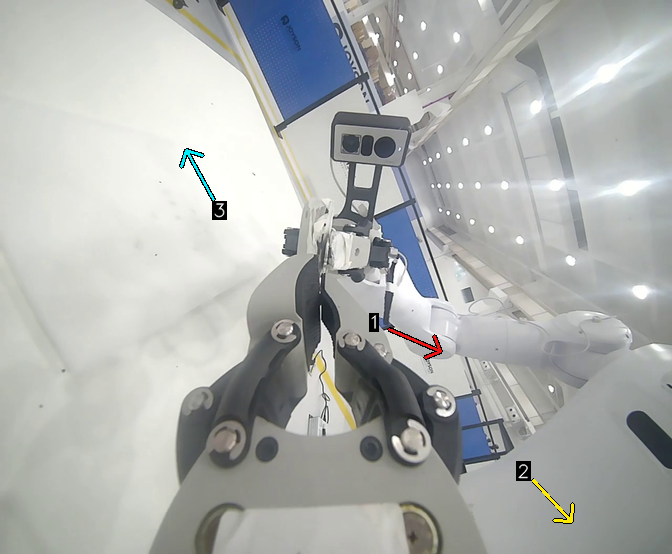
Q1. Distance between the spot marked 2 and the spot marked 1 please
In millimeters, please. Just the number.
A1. 316

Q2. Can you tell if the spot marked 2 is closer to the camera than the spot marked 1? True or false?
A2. True.

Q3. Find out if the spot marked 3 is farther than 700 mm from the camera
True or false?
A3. False.

